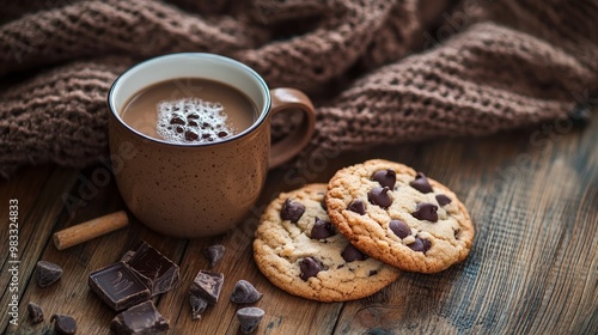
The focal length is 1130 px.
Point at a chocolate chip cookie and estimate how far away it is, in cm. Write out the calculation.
Position in the image: (400, 215)
Edges: (329, 183), (469, 248)
Apparent span = √((469 - 329)² + (248 - 183)²) = 154 px
True span ≈ 8.2 cm
Depth = focal length × true span / apparent span = 1130 × 8.2 / 154 = 60.2 cm
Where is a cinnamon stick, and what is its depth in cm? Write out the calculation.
Position in the image: (90, 230)
Edges: (54, 243), (127, 217)
Apparent span = √((127 - 54)² + (243 - 217)²) = 77 px
True span ≈ 4.2 cm
Depth = focal length × true span / apparent span = 1130 × 4.2 / 77 = 61.6 cm
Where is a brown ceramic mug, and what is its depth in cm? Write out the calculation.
Position in the image: (201, 168)
Edges: (122, 196), (299, 91)
Apparent span = √((299 - 122)² + (196 - 91)²) = 206 px
True span ≈ 10.8 cm
Depth = focal length × true span / apparent span = 1130 × 10.8 / 206 = 59.2 cm
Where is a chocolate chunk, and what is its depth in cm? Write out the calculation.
Position in the image: (119, 286)
Edges: (90, 275), (150, 297)
Apparent span = √((150 - 90)² + (297 - 275)²) = 64 px
True span ≈ 3.2 cm
Depth = focal length × true span / apparent span = 1130 × 3.2 / 64 = 56.5 cm
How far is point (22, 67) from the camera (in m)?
0.661
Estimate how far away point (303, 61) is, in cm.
66.6
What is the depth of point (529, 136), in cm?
70.4
